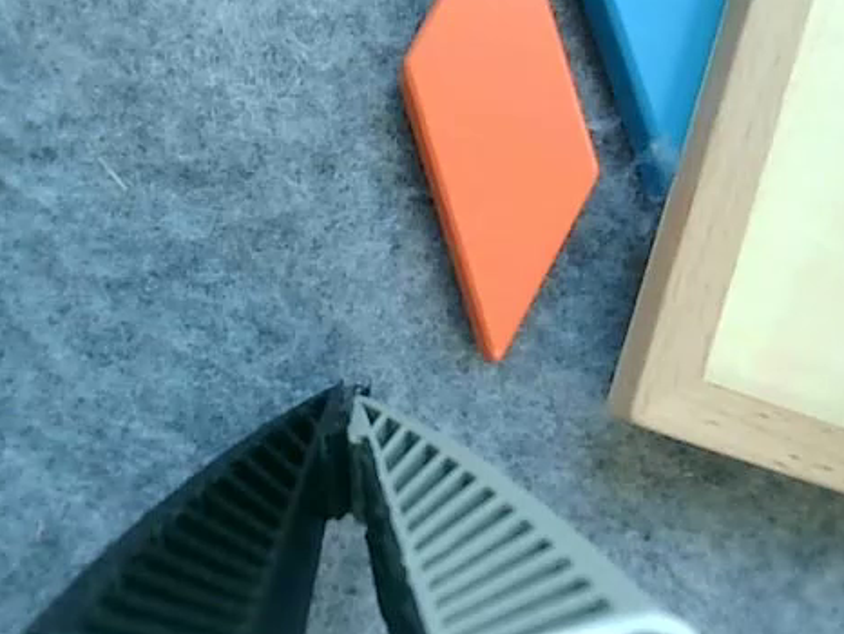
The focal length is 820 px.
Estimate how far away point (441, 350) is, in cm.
13.3
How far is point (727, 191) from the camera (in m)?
0.122
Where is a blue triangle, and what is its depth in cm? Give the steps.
Position in the image: (645, 24)
Edges: (600, 61), (717, 22)
Size in the image = sqrt((717 - 600)^2 + (61 - 22)^2) = 123 px
Physical size: about 2.0 cm
Distance from the camera = focal length * physical size / size in the image = 820 * 2.0 / 123 = 13.3 cm
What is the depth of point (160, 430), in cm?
12.8
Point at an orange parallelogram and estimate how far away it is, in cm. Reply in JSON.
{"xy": [500, 136], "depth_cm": 12.6}
